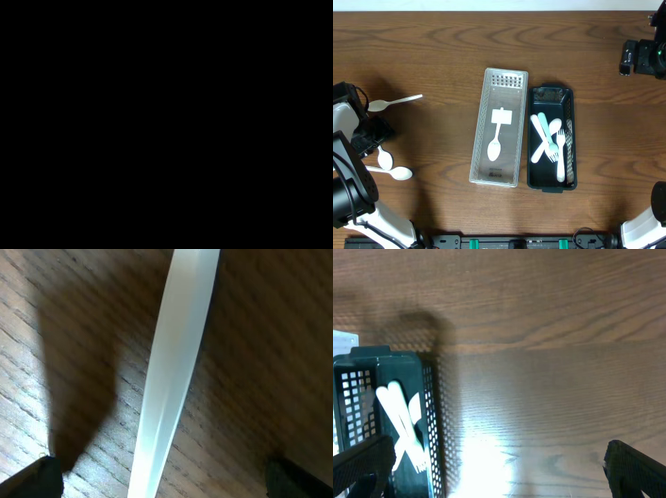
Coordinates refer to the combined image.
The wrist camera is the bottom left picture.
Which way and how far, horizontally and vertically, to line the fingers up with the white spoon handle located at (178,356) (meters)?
0.01 to the right and 0.04 up
